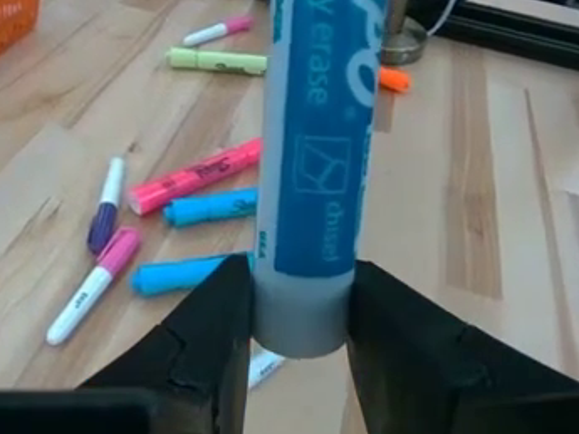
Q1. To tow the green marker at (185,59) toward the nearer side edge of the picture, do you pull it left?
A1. Yes

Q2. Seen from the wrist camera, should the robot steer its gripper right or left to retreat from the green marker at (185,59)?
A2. Right

